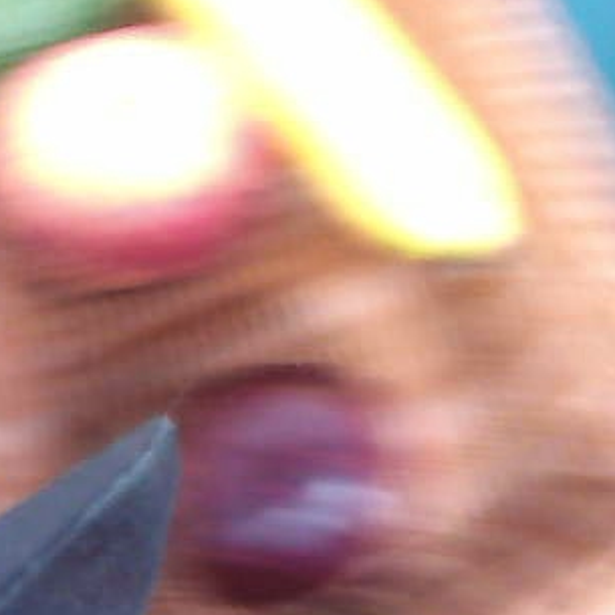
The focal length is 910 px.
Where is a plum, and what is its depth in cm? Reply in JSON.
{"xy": [287, 486], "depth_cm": 21.7}
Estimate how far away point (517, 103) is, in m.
0.271
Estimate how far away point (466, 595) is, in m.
0.240
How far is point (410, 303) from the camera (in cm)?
29.4
